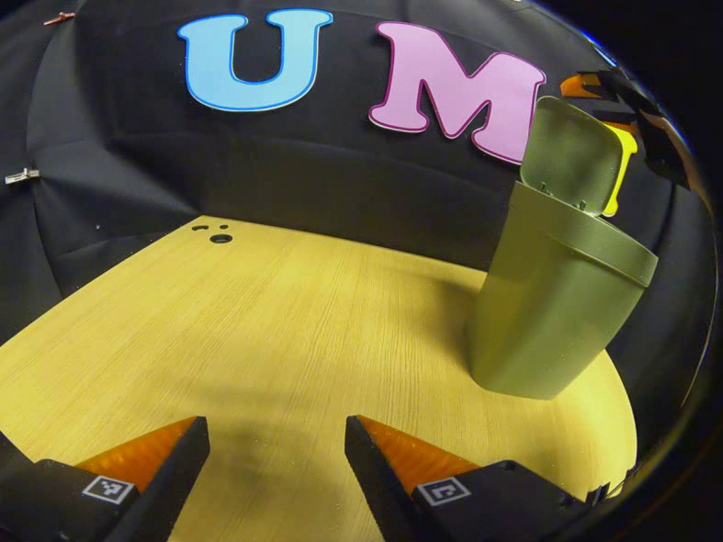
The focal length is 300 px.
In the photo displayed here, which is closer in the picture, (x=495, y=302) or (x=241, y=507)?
(x=241, y=507)

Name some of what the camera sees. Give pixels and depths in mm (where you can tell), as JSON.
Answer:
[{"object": "pale wood-grain desk", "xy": [272, 339], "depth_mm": 377}, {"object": "small clip", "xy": [22, 175]}]

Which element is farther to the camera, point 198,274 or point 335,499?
point 198,274

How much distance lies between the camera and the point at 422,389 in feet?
1.17

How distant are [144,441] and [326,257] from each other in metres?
0.56

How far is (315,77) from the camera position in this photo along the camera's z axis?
0.46 metres

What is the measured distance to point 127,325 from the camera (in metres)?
0.32

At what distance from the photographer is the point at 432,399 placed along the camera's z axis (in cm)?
34.7

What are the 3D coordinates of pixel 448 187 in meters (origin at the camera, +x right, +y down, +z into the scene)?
(0.195, -0.196, 0.588)

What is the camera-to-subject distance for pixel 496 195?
0.56m

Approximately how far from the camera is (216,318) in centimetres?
38.6

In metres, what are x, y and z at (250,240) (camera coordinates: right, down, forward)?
(-0.256, -0.085, 0.649)

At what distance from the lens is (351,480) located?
22.1cm

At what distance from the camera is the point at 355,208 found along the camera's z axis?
64.5 centimetres

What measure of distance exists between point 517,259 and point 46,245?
3.336ft

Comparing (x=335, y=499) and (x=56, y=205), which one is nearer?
(x=335, y=499)

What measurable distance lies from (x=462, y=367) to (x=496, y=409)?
9.3 cm

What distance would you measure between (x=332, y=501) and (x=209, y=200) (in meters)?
0.73
